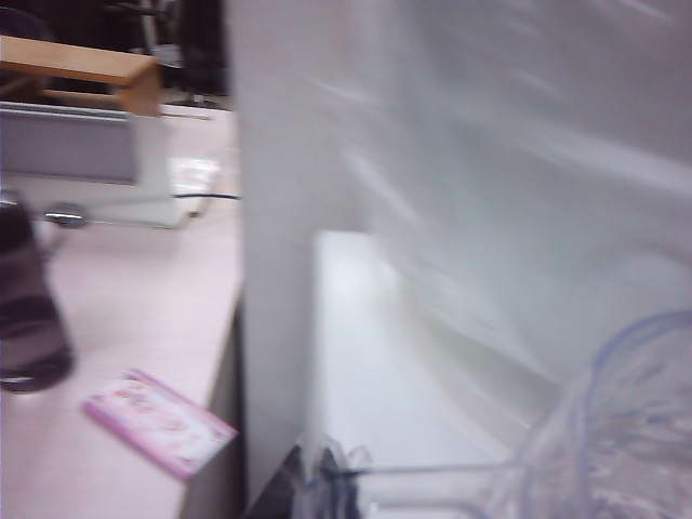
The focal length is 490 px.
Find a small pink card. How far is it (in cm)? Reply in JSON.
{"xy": [155, 418], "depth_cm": 44.8}
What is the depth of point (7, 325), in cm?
42.8
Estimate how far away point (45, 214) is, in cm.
71.2
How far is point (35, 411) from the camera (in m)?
0.451
